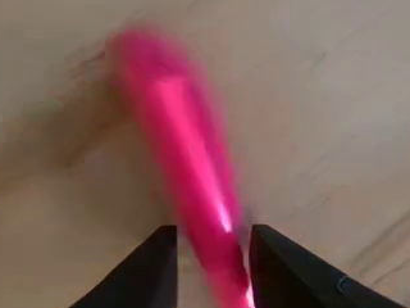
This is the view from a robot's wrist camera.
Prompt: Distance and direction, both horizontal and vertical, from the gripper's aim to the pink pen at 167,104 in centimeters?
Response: left 1.2 cm; up 3.4 cm

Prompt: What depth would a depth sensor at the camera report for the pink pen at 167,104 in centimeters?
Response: 10.2 cm

